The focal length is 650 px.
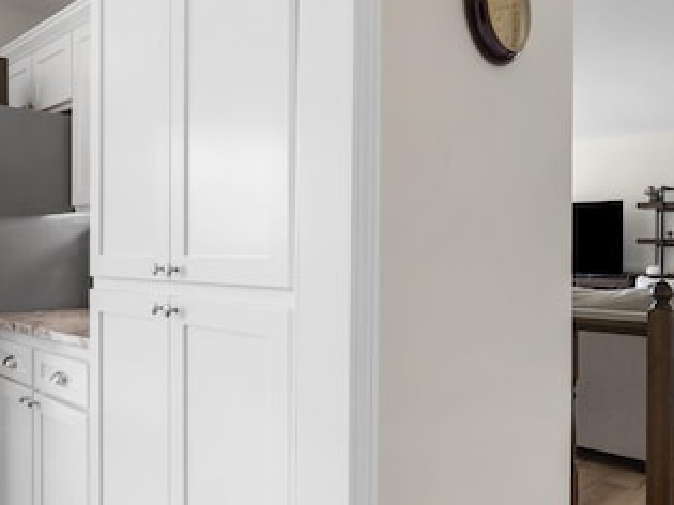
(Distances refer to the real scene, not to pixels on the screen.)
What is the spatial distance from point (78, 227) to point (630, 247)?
6.09 m

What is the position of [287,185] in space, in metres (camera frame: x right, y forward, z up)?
(-0.09, 1.18, 0.12)

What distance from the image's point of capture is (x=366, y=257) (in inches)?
42.1

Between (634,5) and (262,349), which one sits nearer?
(262,349)

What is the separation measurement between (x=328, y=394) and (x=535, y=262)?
670 millimetres

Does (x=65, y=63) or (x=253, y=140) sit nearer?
(x=253, y=140)

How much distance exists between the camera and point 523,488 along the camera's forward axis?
1.45 m

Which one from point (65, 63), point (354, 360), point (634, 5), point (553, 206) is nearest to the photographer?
point (354, 360)

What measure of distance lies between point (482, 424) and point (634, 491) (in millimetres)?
2123

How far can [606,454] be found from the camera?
3.41 m

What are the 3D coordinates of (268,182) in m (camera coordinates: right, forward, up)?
(-0.13, 1.23, 0.13)

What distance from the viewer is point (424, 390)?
119cm

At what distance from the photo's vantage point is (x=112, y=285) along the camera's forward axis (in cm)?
174

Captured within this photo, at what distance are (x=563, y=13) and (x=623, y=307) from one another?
6.53ft

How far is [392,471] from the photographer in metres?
1.12

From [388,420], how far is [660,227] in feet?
21.8

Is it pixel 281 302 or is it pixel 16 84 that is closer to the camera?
pixel 281 302

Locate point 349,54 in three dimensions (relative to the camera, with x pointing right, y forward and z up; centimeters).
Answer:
(2, 106, 32)

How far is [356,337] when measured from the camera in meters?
1.05

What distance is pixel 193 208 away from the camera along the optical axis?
4.70 ft

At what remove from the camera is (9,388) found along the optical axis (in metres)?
2.34

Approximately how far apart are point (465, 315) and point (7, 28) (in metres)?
3.50

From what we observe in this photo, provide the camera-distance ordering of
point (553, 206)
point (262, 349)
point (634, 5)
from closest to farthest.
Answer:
point (262, 349), point (553, 206), point (634, 5)
